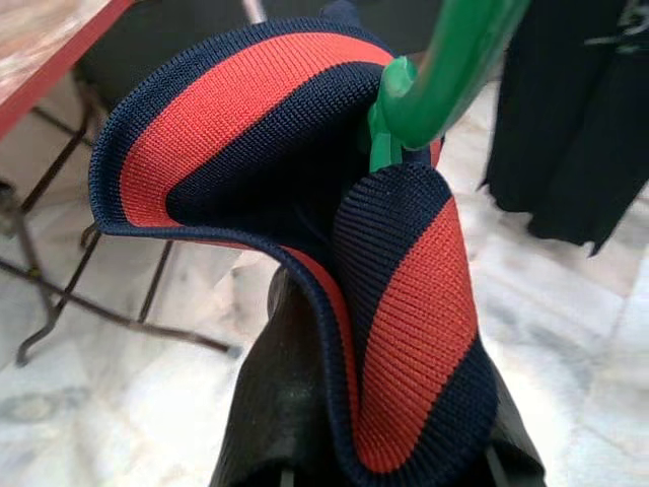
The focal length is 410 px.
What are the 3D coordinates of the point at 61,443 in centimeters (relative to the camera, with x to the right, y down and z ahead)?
(-55.9, 41.6, 85.1)

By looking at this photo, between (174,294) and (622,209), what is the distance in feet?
3.35

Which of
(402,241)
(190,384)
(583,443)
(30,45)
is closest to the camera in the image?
(402,241)

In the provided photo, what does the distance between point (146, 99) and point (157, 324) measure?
103.3cm

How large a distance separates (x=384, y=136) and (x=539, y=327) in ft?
2.92

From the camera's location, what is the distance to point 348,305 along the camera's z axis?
0.203 feet

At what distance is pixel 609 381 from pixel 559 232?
317 millimetres

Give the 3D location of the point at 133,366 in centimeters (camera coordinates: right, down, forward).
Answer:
(-44.9, 28.1, 93.5)

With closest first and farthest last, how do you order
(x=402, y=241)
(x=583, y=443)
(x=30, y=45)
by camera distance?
(x=402, y=241), (x=30, y=45), (x=583, y=443)

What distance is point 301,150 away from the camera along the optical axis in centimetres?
7.6

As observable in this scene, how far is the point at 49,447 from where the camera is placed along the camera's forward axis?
2.788 feet

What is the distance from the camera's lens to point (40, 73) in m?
0.42

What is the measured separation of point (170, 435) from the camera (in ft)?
2.69

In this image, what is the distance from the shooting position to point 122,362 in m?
0.95

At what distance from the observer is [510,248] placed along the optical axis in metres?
0.95

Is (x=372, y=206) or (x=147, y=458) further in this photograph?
(x=147, y=458)

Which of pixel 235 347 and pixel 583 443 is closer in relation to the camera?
pixel 583 443

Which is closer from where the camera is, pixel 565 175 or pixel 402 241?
pixel 402 241

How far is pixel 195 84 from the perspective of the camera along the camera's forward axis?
67 millimetres

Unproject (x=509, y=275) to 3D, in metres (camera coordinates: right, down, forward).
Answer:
(0.400, 0.070, 0.910)

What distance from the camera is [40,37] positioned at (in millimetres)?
473

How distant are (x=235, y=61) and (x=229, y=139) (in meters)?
0.01

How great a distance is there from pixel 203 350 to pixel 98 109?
22.94 inches
